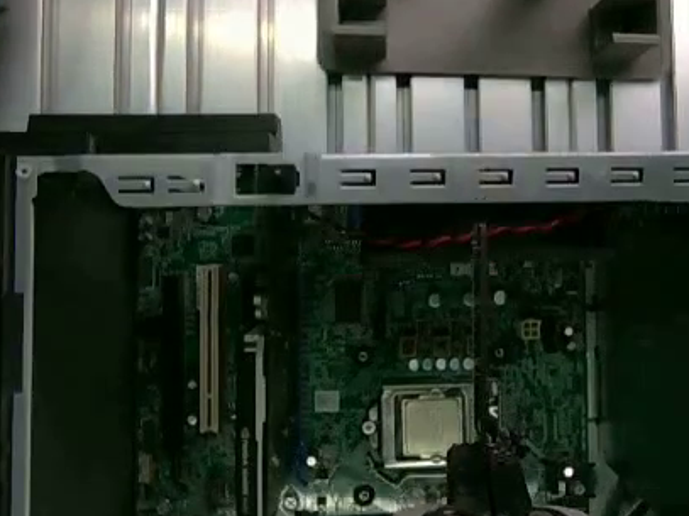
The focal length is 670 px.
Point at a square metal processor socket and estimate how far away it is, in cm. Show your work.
Location: (427, 418)
Edges: (427, 384), (427, 469)
Apparent span = 469 - 384 = 85 px
Real span ≈ 4.6 cm
Distance from the camera = focal length * real span / apparent span = 670 * 4.6 / 85 = 36.3 cm
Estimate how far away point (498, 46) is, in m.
0.391
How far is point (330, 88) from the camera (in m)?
0.387
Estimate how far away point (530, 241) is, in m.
0.370
